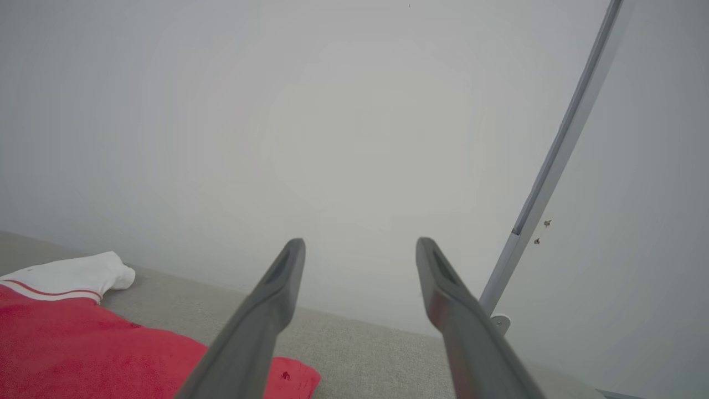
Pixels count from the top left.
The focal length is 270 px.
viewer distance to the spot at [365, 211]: 468mm
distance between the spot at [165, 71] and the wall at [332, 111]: 258mm
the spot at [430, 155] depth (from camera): 423mm
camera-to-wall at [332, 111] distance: 406mm
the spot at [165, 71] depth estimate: 398mm
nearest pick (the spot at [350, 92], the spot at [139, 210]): the spot at [350, 92]
